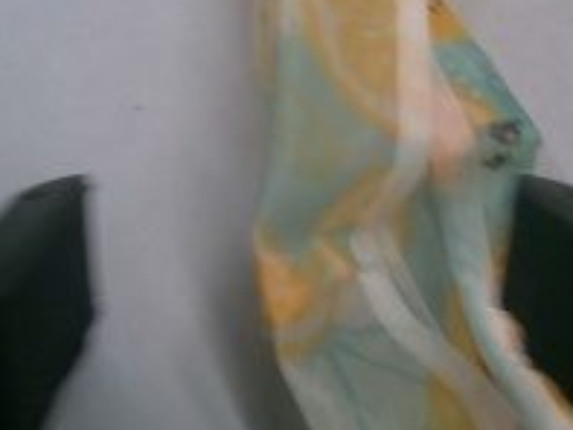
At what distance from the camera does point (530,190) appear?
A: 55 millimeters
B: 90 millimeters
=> B
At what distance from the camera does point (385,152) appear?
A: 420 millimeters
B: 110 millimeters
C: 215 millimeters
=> B
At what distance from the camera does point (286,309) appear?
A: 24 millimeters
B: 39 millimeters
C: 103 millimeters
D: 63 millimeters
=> C
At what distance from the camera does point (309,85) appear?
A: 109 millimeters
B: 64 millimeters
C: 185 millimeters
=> A
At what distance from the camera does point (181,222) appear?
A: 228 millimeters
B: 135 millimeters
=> B
